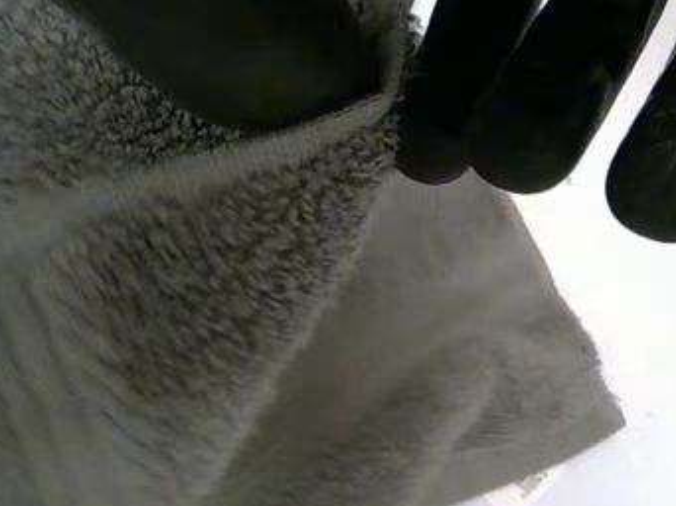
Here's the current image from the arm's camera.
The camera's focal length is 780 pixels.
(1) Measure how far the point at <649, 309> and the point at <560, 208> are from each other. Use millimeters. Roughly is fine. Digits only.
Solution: 74
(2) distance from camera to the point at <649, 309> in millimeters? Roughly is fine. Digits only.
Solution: 406
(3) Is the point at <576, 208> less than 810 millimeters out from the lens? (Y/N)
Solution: Y
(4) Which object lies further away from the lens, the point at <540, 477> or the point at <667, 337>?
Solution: point at <667, 337>
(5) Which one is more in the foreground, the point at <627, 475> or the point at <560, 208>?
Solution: point at <627, 475>
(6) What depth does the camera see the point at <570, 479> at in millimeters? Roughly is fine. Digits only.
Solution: 317
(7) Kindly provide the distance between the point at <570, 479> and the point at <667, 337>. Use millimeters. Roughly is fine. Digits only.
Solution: 127
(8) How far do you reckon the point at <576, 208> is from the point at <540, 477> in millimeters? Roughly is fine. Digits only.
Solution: 162
